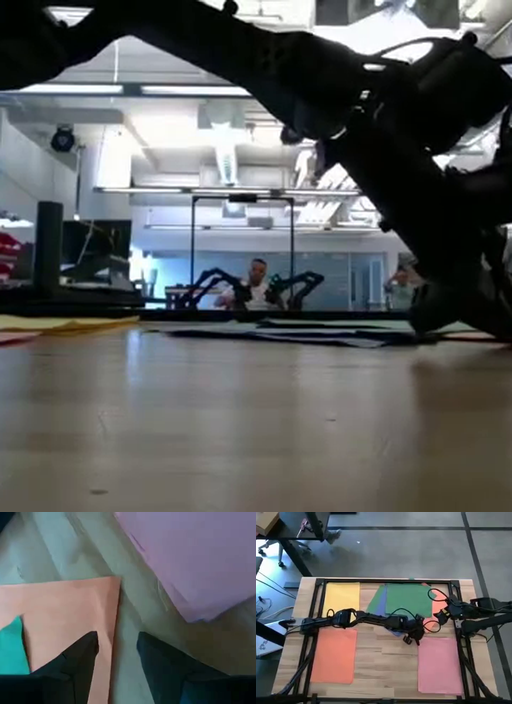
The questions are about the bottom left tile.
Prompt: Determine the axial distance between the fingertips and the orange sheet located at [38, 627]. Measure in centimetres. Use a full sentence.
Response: The remaining forward travel before the fingers are even with the orange sheet located at [38, 627] is 5.3 centimetres.

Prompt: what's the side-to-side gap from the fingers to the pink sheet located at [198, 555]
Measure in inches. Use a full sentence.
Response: With respect to the gripper tips, the lateral displacement of the pink sheet located at [198, 555] is 1.8 inches right.

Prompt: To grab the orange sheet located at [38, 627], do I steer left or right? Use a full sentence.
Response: To grasp the orange sheet located at [38, 627], the jaws have to slide left.

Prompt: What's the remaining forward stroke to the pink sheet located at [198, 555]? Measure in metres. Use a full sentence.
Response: Only counting the approach direction, the pink sheet located at [198, 555] is forward of the fingertip plane by 0.008 metres.

